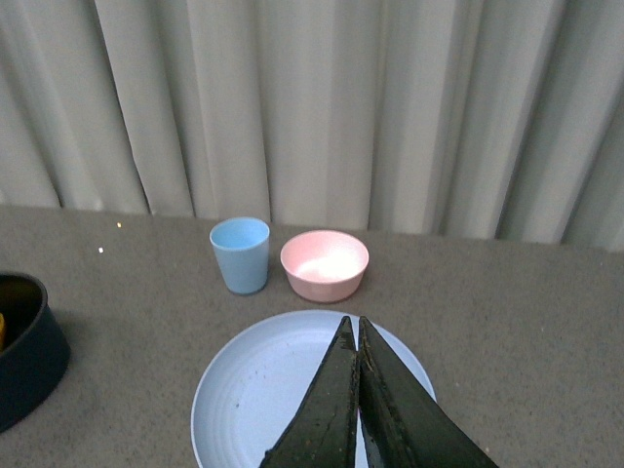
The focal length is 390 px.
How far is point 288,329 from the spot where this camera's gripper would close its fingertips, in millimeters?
359

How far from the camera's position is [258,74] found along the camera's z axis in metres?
0.57

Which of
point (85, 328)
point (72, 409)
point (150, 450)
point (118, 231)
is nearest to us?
point (150, 450)

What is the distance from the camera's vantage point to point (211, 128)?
0.60 meters

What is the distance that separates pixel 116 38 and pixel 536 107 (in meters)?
0.60

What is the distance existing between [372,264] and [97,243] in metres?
0.45

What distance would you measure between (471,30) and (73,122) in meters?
0.61

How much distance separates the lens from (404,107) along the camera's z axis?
1.869 feet

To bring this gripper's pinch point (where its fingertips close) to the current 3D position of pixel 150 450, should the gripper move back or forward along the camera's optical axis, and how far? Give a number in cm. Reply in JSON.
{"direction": "forward", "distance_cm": 25.2}

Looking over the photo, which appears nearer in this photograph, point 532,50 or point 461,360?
point 461,360

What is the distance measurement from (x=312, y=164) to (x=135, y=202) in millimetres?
345

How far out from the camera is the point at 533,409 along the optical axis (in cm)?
38.5

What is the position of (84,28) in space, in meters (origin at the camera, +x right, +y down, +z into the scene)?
(-0.325, -0.299, 0.547)

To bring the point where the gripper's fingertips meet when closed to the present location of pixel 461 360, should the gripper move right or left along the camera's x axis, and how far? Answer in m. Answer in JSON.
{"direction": "right", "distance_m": 0.160}

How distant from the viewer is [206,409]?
36.0 centimetres

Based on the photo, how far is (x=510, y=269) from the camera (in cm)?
57.5

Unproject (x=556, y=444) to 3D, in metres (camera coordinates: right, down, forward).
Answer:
(0.225, 0.190, 0.356)

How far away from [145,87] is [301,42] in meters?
0.24

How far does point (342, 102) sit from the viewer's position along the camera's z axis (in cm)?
55.3

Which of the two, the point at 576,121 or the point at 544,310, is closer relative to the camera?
the point at 544,310

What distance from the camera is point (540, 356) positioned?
44.0cm

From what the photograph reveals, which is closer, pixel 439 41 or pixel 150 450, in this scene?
pixel 150 450

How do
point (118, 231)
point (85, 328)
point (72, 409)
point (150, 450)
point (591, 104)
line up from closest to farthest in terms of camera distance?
point (150, 450) < point (72, 409) < point (85, 328) < point (591, 104) < point (118, 231)

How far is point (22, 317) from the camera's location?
0.46m

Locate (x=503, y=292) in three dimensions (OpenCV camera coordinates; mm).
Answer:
(264, 74, 533)

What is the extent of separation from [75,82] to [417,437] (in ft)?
2.28

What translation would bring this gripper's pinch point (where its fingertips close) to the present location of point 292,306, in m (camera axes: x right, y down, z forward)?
(-0.033, 0.067, 0.410)
